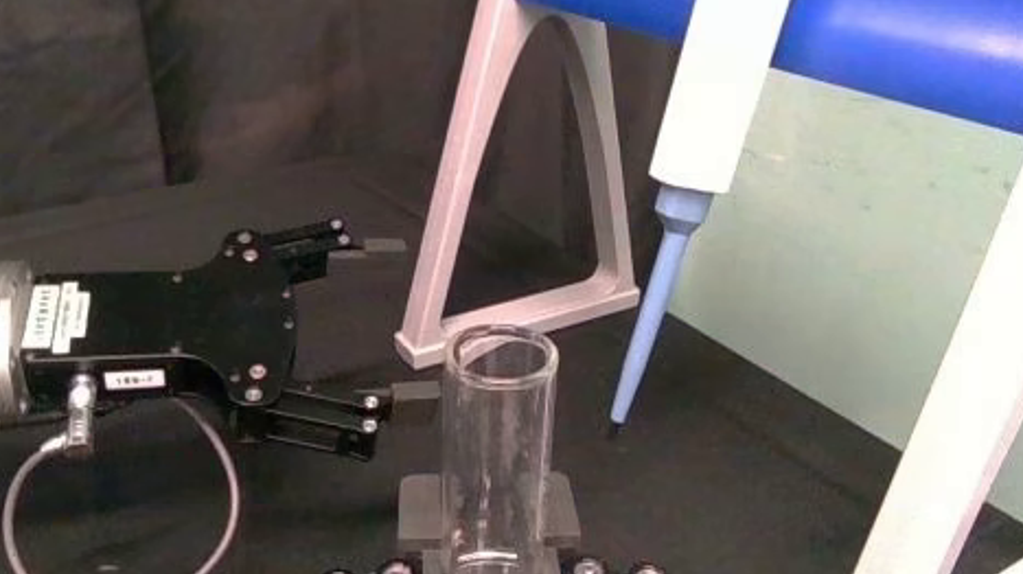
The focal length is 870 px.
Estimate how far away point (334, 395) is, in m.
0.323
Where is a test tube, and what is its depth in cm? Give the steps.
Pixel: (500, 366)
Edges: (443, 501), (542, 501)
Span in pixels = 542 − 443 = 99 px
Real span ≈ 1.6 cm
Distance = focal length × real span / span in pixels = 870 × 1.6 / 99 = 14.1 cm
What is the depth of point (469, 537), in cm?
14.1
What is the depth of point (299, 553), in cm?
37.4
